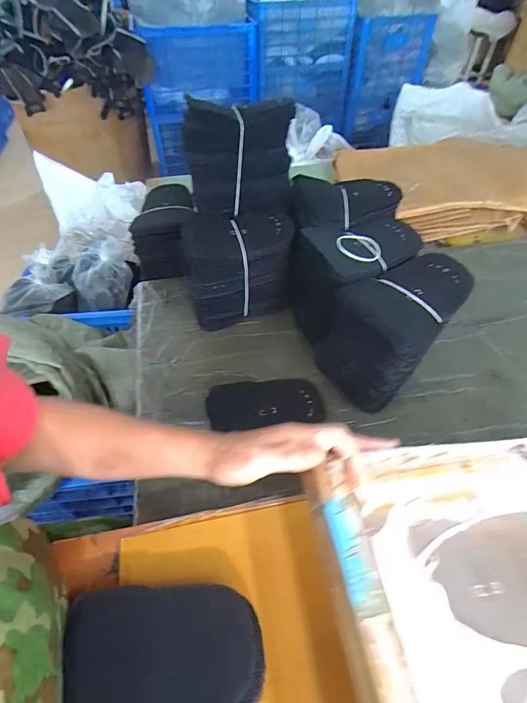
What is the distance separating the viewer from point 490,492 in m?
0.351

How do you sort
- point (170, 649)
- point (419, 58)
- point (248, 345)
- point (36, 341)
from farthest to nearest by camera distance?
1. point (419, 58)
2. point (36, 341)
3. point (248, 345)
4. point (170, 649)

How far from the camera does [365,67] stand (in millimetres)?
2185

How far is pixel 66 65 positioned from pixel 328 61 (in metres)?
1.405

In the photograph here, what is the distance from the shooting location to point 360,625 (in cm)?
23.6

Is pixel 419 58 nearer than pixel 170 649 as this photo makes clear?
No

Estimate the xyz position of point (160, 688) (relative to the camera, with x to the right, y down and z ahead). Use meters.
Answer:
(-0.076, 0.250, 0.277)

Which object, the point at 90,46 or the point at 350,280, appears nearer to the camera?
the point at 350,280

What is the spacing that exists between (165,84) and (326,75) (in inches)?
37.82

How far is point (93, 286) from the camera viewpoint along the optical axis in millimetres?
940

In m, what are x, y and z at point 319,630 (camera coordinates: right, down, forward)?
(0.047, 0.233, 0.311)

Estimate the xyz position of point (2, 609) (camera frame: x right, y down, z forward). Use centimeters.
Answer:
(-13.2, 13.1, 18.9)

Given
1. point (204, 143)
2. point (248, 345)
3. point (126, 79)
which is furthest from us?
point (126, 79)

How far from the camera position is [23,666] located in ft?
0.614

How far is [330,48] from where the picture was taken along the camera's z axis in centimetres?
211.5

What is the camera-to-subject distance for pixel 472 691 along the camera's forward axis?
245 millimetres

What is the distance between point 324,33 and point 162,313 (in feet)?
7.392

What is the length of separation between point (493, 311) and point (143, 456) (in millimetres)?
585

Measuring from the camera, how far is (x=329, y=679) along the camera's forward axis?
29.2 centimetres

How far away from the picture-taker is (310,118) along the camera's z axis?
1182 millimetres

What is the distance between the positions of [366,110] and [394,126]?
86.8cm

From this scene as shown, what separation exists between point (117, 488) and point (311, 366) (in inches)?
16.98

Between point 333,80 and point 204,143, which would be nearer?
point 204,143
